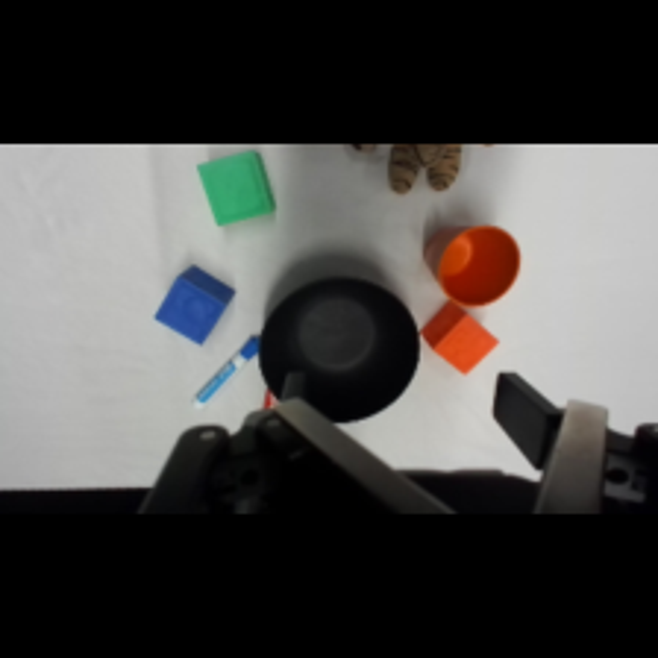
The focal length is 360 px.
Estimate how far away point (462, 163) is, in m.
0.382
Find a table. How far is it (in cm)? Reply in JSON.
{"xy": [89, 295], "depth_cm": 40.9}
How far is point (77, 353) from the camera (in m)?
0.433
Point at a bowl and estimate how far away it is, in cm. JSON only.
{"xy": [342, 351], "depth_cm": 44.5}
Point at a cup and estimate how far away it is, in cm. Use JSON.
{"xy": [477, 262], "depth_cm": 40.2}
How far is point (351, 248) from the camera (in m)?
0.407
